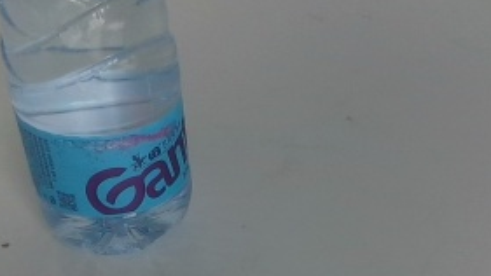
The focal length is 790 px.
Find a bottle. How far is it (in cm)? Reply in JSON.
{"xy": [88, 42], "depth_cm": 27.5}
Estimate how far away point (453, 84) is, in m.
0.465
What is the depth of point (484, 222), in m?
0.366
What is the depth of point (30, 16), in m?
0.272
